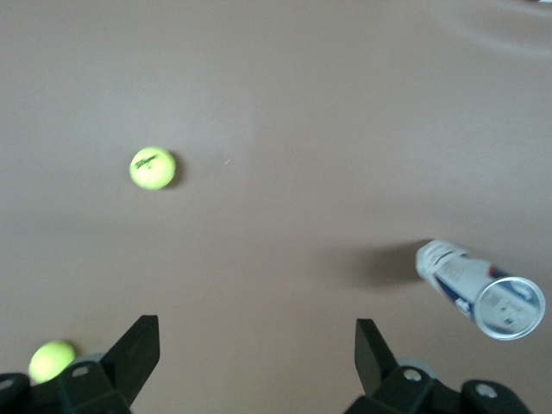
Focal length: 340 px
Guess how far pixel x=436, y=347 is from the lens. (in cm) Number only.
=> 61.6
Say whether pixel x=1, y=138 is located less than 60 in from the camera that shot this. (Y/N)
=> Y
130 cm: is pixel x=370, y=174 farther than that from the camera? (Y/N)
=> N
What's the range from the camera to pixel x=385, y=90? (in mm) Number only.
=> 559
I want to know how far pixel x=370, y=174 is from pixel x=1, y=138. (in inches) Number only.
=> 26.3
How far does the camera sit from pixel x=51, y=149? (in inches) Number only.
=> 23.7
